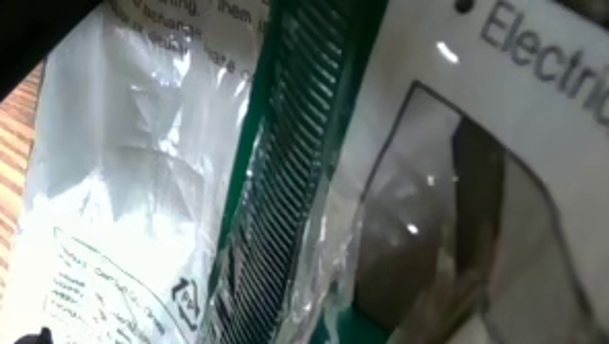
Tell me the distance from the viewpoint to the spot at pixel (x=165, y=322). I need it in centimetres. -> Maybe 12.2 cm.
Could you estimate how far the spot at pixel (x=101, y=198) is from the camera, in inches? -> I'd say 4.8 in.
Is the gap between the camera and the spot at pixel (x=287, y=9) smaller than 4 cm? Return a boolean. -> False
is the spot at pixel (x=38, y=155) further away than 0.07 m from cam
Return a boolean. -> True
